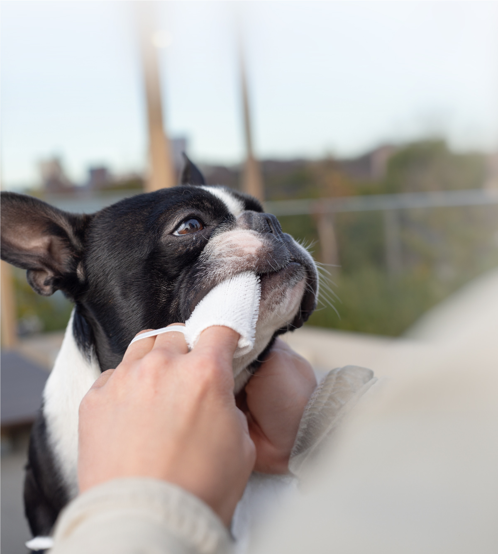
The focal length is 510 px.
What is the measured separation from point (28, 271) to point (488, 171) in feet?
11.9

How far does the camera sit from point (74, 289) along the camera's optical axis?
81 centimetres

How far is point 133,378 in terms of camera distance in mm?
434

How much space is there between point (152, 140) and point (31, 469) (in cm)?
351

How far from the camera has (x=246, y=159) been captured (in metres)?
4.47

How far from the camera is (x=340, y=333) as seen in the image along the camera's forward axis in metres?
3.82

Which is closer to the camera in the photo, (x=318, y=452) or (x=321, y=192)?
(x=318, y=452)

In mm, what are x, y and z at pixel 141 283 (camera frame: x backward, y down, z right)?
(-722, 9, -152)

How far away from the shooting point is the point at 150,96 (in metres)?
3.99

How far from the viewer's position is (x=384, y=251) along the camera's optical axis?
4.12 meters

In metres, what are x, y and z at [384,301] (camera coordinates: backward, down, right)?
(-3.92, 0.19, 1.05)

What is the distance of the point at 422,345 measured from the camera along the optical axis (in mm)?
625

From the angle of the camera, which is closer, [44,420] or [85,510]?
[85,510]

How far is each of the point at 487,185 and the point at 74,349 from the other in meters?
3.64

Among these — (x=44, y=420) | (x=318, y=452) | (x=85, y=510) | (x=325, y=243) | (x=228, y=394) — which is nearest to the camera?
(x=85, y=510)

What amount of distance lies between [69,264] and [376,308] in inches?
131

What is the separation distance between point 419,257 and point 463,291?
58 cm

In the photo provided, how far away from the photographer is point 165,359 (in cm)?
44

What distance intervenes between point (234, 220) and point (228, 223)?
0.02 meters

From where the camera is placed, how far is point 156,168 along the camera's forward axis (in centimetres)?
407

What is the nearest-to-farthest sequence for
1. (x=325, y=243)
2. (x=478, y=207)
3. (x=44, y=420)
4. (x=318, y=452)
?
(x=318, y=452)
(x=44, y=420)
(x=478, y=207)
(x=325, y=243)

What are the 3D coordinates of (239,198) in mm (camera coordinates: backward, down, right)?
(-882, -136, -17)

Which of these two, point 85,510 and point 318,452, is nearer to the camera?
point 85,510
